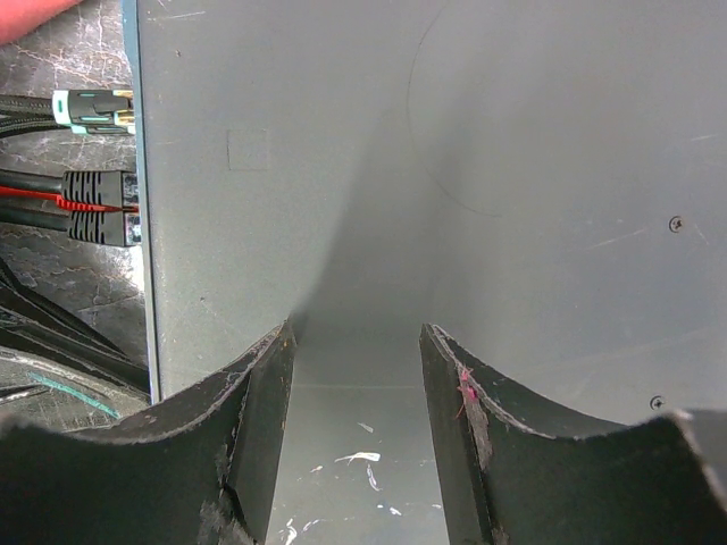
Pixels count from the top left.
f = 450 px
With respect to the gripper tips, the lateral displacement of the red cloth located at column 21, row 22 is 12.6 cm left.
